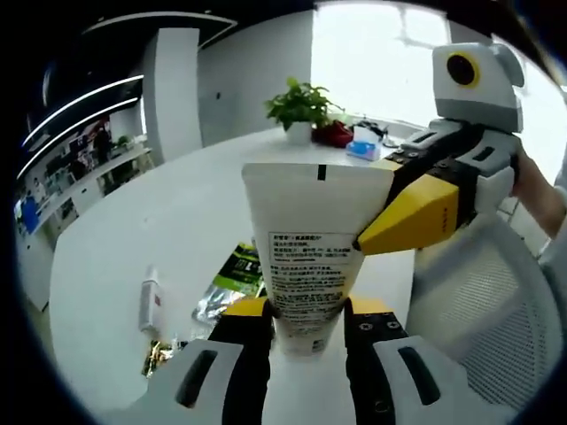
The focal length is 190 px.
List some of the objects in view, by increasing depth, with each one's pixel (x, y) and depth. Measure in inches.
- blue tissue pack: [369, 151], 28.1 in
- green potted plant: [304, 105], 30.6 in

